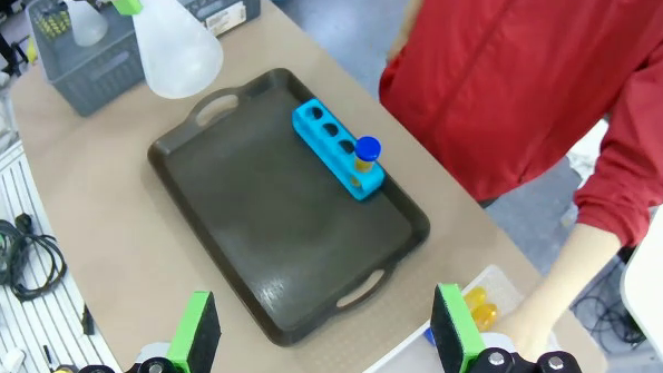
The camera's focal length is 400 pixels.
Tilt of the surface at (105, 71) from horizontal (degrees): 85°
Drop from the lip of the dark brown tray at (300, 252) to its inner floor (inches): 0.8 inches
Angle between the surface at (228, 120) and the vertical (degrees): 90°
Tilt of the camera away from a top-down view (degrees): 24°
